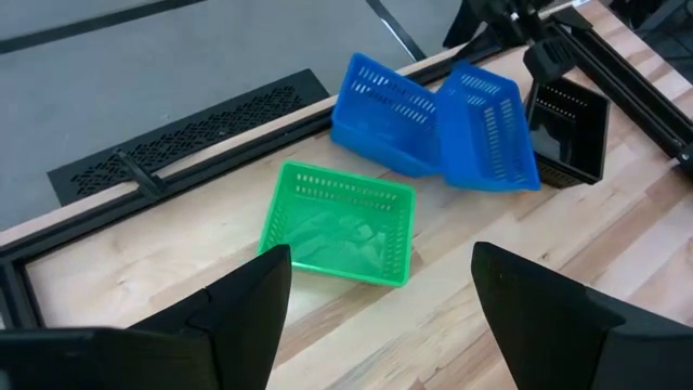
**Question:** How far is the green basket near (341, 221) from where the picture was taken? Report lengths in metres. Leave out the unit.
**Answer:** 0.436

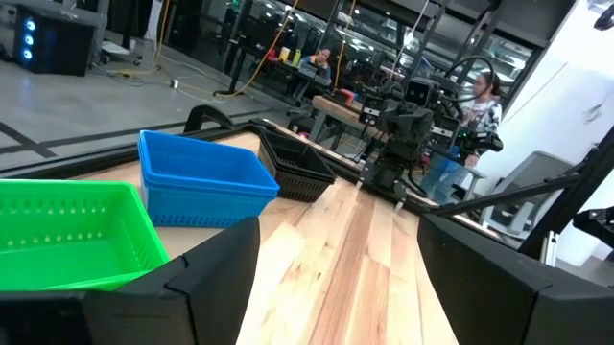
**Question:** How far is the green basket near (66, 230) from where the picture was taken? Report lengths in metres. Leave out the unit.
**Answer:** 0.279

